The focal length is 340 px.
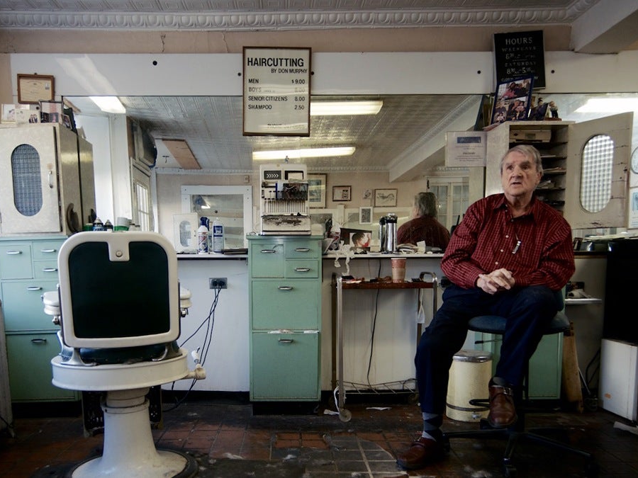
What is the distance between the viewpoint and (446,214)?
3.09 m

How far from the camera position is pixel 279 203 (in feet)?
7.67

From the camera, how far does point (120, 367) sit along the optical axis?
55.1 inches

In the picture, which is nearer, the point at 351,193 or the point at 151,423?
the point at 151,423

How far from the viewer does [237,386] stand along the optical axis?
263 cm

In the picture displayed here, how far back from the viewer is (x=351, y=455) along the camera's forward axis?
1885 millimetres

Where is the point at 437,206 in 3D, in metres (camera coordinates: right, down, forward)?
(1.03, -0.29, 3.06)

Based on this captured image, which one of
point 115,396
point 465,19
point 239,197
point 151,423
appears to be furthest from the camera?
point 239,197

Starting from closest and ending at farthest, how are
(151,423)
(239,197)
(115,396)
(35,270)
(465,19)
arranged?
(115,396) → (151,423) → (35,270) → (465,19) → (239,197)

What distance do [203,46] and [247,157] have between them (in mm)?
892

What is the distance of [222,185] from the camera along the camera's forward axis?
3.26m

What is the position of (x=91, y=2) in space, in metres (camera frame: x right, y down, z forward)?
(-1.60, -1.66, 2.36)

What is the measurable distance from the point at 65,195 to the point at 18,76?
41.8 inches

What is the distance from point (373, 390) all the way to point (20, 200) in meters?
2.83

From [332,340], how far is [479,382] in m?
1.01

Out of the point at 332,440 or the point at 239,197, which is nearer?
the point at 332,440

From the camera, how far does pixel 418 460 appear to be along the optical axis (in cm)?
176

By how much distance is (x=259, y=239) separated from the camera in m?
2.33

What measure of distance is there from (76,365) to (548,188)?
304cm

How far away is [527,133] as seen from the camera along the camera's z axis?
2.52 meters

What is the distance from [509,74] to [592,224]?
1.24 metres

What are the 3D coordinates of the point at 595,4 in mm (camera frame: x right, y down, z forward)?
(1924, -1641, 2483)

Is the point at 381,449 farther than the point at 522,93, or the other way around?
the point at 522,93
